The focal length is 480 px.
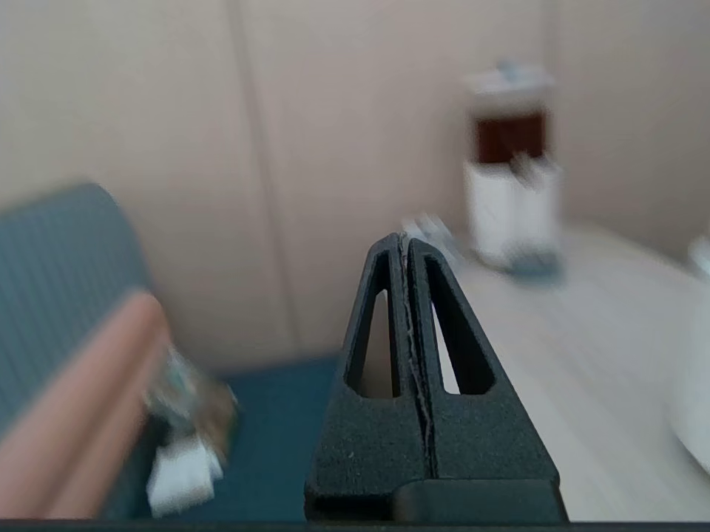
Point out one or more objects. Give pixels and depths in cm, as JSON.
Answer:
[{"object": "bench seat", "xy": [276, 443], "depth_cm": 114.9}]

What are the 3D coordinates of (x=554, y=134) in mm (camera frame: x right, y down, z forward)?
(595, -391, 1433)

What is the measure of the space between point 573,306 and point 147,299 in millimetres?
990

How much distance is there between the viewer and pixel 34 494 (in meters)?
0.65

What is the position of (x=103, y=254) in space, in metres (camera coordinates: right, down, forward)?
(-0.567, -0.025, 1.088)

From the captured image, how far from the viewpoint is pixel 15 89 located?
1.16 metres

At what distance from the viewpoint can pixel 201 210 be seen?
1.35 m

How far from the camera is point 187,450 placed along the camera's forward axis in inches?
43.74

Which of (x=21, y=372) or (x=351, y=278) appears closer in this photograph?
(x=21, y=372)

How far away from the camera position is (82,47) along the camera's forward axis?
1163 mm

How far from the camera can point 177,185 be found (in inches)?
51.84

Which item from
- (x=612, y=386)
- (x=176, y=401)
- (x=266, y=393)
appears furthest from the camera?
(x=266, y=393)

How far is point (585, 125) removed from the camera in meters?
1.43

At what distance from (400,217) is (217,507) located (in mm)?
906

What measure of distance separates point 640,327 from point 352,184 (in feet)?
2.72

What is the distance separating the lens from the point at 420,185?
1436 mm

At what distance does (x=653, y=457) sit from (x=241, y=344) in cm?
119.1

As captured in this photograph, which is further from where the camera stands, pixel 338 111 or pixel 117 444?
pixel 338 111
